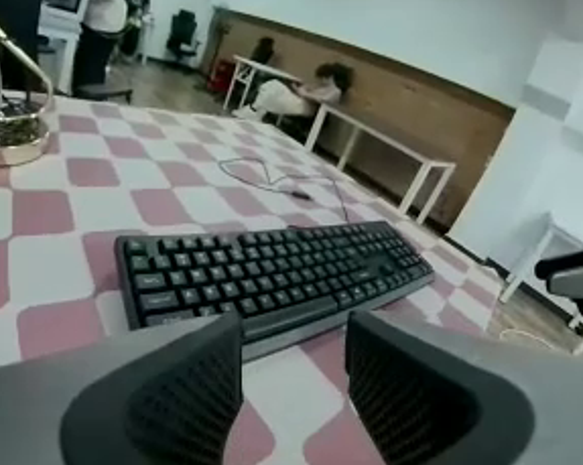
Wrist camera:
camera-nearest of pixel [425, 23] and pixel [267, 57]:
pixel [425, 23]
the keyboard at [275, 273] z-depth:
0.33 m
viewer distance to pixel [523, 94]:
2.04 m
